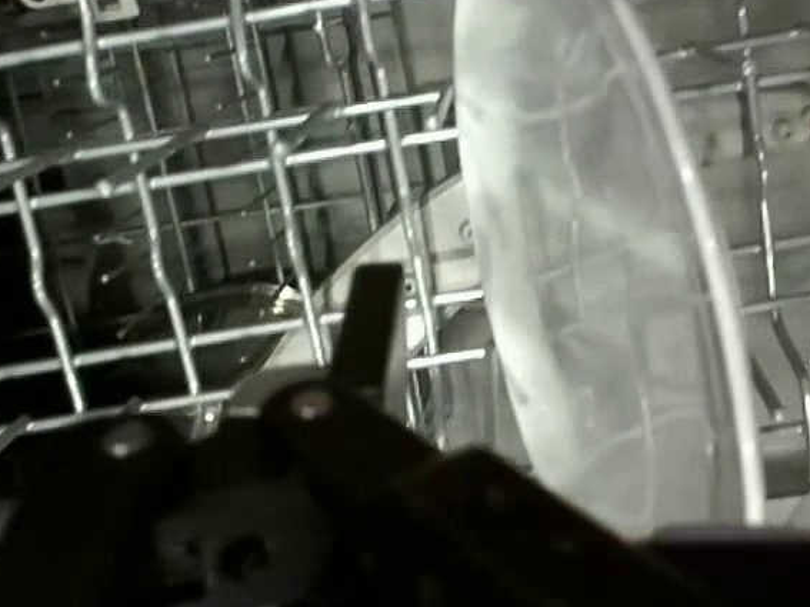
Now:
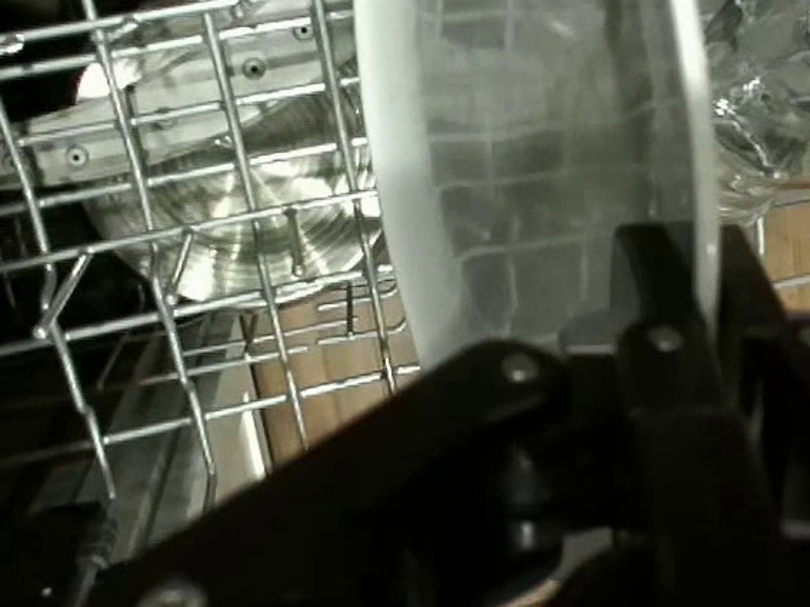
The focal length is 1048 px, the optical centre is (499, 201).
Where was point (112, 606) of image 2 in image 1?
on the gripper
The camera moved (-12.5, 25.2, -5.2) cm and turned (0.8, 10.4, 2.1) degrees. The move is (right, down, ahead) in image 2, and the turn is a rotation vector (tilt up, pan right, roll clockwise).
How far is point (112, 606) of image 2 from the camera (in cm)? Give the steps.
Same point in image 1: it moves with the camera, so can't triangulate
Depth by eye ≈ 8.5 cm
